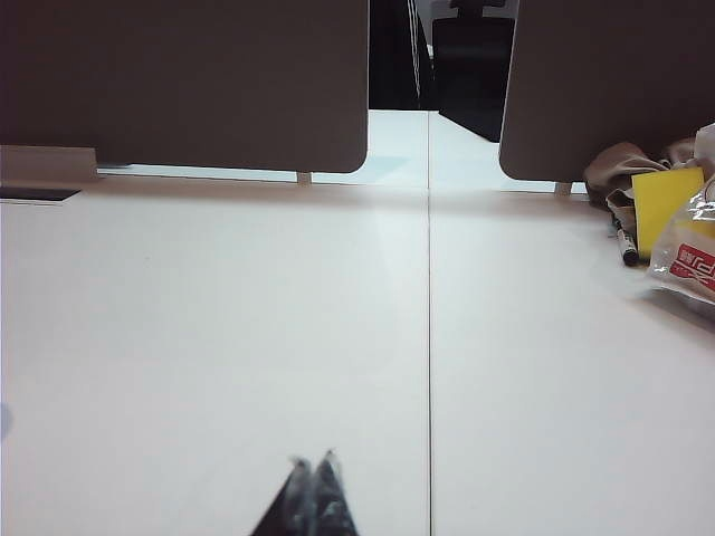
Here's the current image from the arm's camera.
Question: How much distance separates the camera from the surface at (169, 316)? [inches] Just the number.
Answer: 17.8

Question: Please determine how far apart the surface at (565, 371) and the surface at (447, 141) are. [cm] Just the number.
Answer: 78.8

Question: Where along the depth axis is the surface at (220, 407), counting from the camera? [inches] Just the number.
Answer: 13.7

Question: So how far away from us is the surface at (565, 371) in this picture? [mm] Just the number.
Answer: 387

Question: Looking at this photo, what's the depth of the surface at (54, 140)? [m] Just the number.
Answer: 0.815

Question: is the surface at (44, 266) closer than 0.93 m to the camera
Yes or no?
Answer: yes

